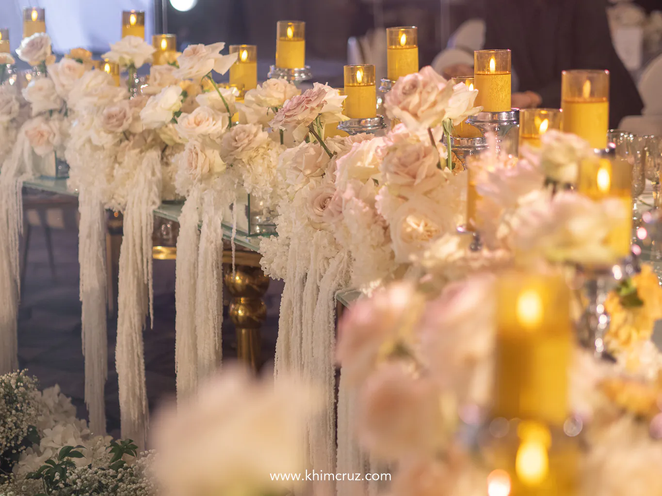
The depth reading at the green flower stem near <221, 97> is 2.4 m.
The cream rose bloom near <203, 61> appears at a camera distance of 2.4 m.
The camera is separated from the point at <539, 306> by 1.3 m.
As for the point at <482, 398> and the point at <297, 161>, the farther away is the point at <297, 161>.
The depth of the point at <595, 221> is 1.4 m.
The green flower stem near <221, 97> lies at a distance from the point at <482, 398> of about 1.3 m.
